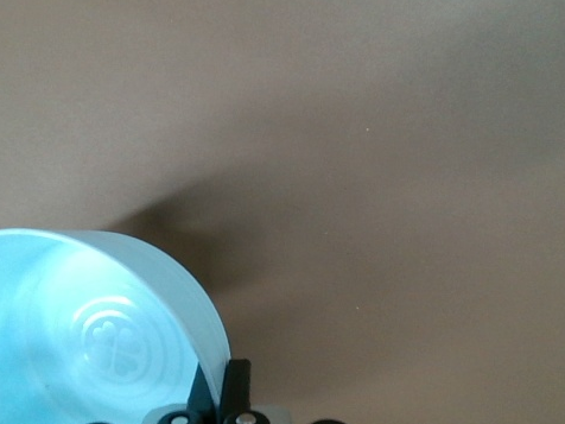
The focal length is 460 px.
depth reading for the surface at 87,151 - 45 cm
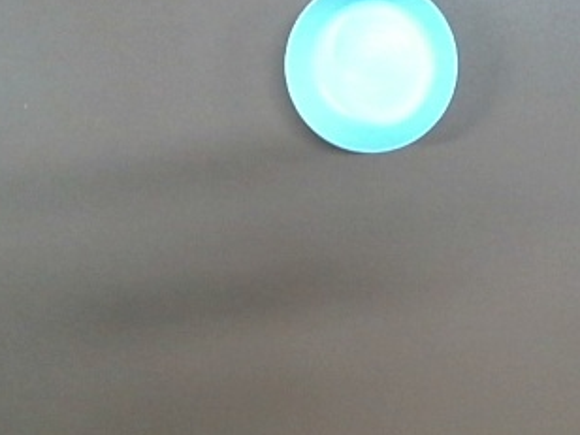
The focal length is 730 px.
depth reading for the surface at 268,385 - 62 cm
